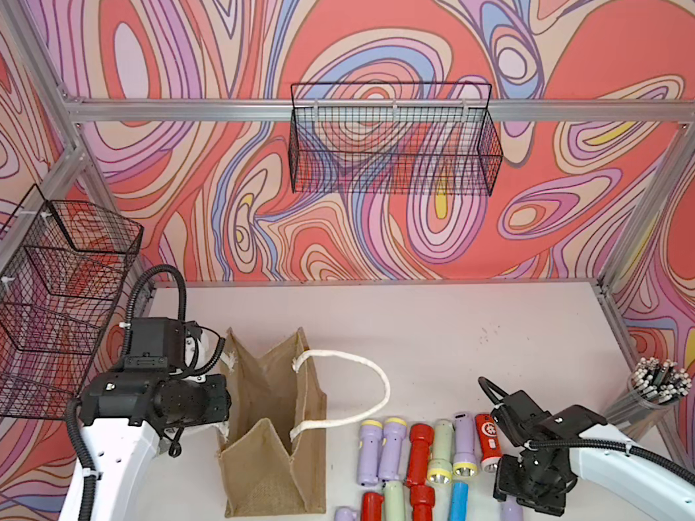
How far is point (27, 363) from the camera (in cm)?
76.5
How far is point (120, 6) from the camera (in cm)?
79.4
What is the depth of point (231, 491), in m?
0.779
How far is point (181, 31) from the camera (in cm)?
82.5
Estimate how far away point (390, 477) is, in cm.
88.0
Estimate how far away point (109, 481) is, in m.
0.442
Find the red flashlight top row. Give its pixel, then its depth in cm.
(422, 436), 92.5 cm
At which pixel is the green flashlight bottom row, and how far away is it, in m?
(395, 498), 0.851 m
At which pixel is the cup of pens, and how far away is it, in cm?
(659, 380), 86.4 cm
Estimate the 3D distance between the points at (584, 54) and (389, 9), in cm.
35.1
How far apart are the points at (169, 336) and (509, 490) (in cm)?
54.9
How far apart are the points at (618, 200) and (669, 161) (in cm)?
12.6
